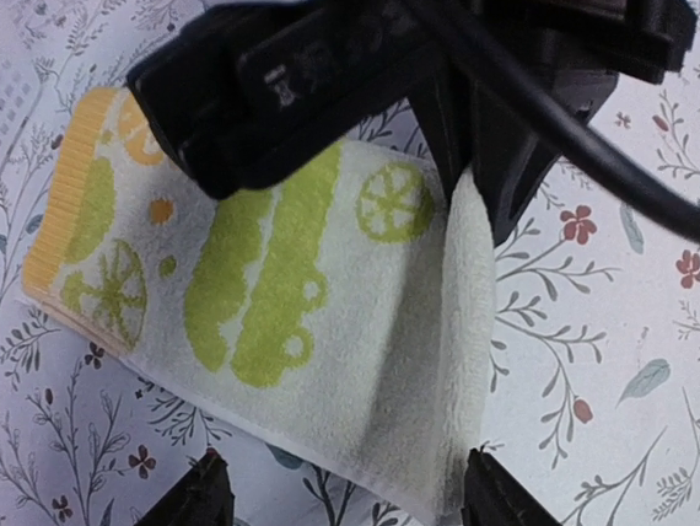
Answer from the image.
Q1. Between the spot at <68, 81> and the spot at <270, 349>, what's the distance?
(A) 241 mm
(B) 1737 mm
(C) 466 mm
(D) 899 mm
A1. A

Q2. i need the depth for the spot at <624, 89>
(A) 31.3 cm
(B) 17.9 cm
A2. B

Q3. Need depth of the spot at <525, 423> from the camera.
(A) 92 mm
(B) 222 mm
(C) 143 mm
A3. C

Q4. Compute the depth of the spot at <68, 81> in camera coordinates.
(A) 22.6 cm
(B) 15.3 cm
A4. A

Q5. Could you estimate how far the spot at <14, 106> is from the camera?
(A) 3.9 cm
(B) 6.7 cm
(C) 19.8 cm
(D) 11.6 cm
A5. C

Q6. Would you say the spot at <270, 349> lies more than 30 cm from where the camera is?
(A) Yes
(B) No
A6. B

